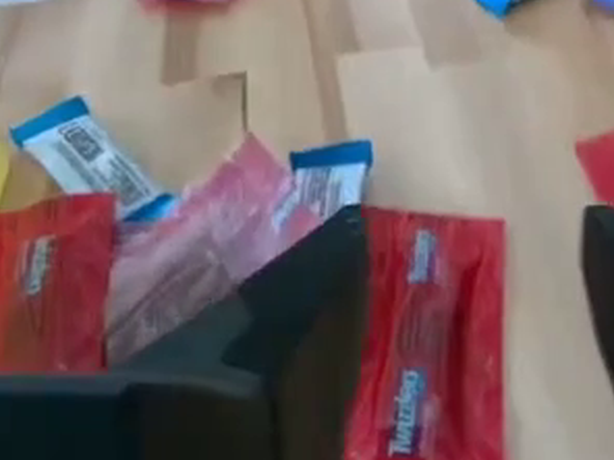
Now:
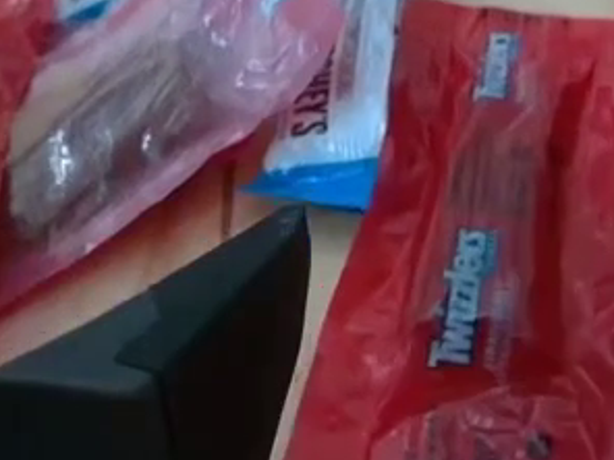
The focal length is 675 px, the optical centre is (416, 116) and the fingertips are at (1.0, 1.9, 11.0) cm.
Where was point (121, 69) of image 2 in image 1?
[180, 267]
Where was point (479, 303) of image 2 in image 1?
[415, 416]
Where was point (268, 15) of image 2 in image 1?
[277, 230]
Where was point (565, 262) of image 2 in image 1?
[466, 386]
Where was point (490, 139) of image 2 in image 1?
[419, 308]
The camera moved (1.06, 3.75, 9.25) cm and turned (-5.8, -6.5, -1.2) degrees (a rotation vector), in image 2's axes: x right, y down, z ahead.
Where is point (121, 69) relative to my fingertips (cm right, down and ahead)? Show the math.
Match in image 1: (180, 267)
Lens distortion: small
Without the rotation = (180, 267) rotated by (5.8, 6.5, 1.2) degrees = (264, 189)
Shift in x = 264 - 121 = 143 px
Pixels from centre = 264 - 416 = -152 px
Depth = (focal length × move right - pixels from centre × move ahead) / shift = (675 × 1.06 - (-152) × 9.25) / 143 = (715.5 - (-1406)) / 143 = 2121.5 / 143 = 14.8 cm
Right of the camera = (x - centre x) × depth / focal length = (121 - 416) × 14.8 / 675 = -6.5 cm
Down from the camera = (y - centre y) × depth / focal length = (69 - 116) × 14.8 / 675 = -1.0 cm
From the fingertips = (right, down, depth) - fingertips = (-6.5, -1.0, 14.8) - (1.0, 1.9, 11.0) = (-7.5, -2.9, 3.8) cm
Between the fingers? no
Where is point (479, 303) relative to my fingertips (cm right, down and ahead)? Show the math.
Match in image 1: (415, 416)
Lens distortion: small
Without the rotation = (415, 416) rotated by (5.8, 6.5, 1.2) degrees = (485, 340)
Shift in y = 340 - 303 = 37 px
Pixels from centre = 340 - 116 = 224 px
Depth = (focal length × move down - pixels from centre × move ahead) / shift = (675 × 3.75 - 224 × 9.25) / 37 = (2531.25 - 2072) / 37 = 459.25 / 37 = 12.4 cm
Right of the camera = (x - centre x) × depth / focal length = (479 - 416) × 12.4 / 675 = 1.2 cm
Down from the camera = (y - centre y) × depth / focal length = (303 - 116) × 12.4 / 675 = 3.4 cm
From the fingertips = (right, down, depth) - fingertips = (1.2, 3.4, 12.4) - (1.0, 1.9, 11.0) = (0.2, 1.5, 1.4) cm
Between the fingers? no
